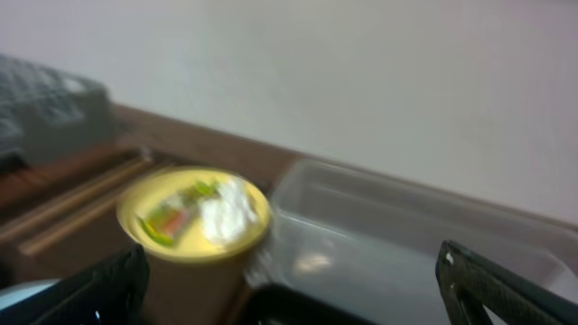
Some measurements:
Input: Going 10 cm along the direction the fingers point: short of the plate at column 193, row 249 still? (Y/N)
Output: Y
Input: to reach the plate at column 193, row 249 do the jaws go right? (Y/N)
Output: N
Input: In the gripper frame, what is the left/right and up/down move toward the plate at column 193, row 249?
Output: left 10.8 cm, down 16.2 cm
